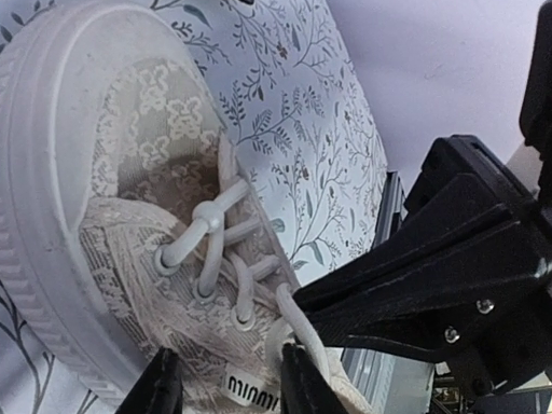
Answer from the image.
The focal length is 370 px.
**Am I, at my fingertips, closer than 11cm to the sneaker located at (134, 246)?**
Yep

